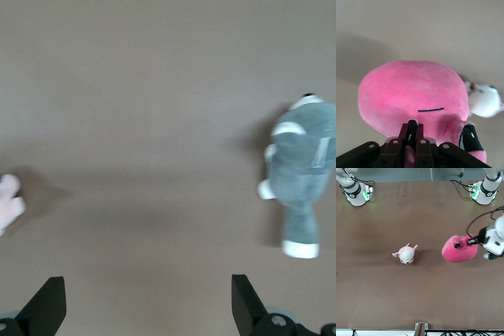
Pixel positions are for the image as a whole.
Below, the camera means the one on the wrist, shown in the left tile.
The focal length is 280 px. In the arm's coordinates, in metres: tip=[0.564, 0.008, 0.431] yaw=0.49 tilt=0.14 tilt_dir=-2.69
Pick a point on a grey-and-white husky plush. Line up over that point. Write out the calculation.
Grey-and-white husky plush: pixel (313, 161)
Where the gripper would land: (190, 182)
Offset right in the picture ≈ 0.192 m
Offset up in the picture ≈ 0.052 m
Picture right, in the arm's axes = (cos(yaw), sin(yaw)) = (cos(0.49), sin(0.49)) = (0.882, 0.471)
Picture up, in the arm's axes = (-sin(yaw), cos(yaw)) = (-0.471, 0.882)
Move = offset right × picture right + offset up × picture up = 0.192 × (0.882, 0.471) + 0.052 × (-0.471, 0.882) = (0.145, 0.136) m
Goal = tip + move = (0.564, 0.008) + (0.145, 0.136) = (0.709, 0.144) m
Length of the move = √(0.145² + 0.136²) = 0.199 m
Lined up before the move (within 0.02 m)? 0.199 ≥ 0.02, so no
